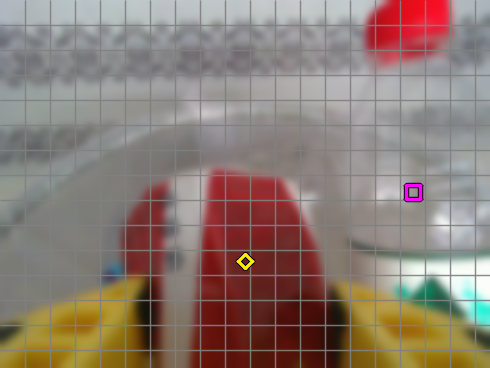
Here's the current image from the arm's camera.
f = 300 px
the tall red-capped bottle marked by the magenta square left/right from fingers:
2.6 inches right
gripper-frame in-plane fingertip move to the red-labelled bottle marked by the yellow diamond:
0.0 inches right, then 0.7 inches up
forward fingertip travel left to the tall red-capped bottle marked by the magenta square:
1.3 inches
